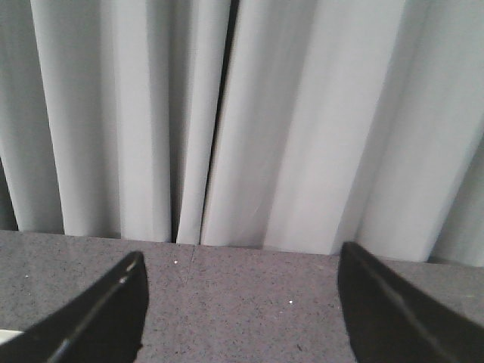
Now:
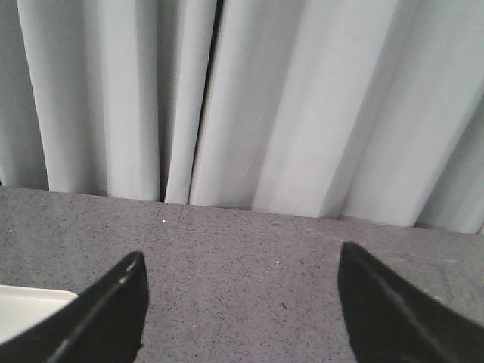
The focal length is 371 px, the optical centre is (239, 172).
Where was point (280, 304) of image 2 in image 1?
[295, 345]
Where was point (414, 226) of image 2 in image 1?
[428, 261]
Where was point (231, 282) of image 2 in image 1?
[244, 323]
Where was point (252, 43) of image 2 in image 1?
[257, 89]
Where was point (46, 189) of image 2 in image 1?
[62, 233]
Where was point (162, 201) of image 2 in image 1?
[174, 242]
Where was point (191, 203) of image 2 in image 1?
[203, 243]
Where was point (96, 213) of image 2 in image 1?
[110, 256]
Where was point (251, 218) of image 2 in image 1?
[262, 256]
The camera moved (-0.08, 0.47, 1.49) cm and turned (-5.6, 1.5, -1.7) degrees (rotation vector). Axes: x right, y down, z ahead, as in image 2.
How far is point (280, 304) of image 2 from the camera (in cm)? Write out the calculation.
Match in image 1: (295, 345)
Lens distortion: small
Without the rotation = (295, 345) rotated by (5.6, -1.5, 1.7) degrees = (279, 304)
Shift in x = 279 - 280 = -1 px, too small to triangulate
Depth by eye ≈ 51.5 cm
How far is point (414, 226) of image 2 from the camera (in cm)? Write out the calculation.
Match in image 1: (428, 261)
Lens distortion: small
Without the rotation = (428, 261) rotated by (5.6, -1.5, 1.7) degrees = (410, 228)
Shift in x = 410 - 414 = -4 px, too small to triangulate
Depth by eye ≈ 72.0 cm
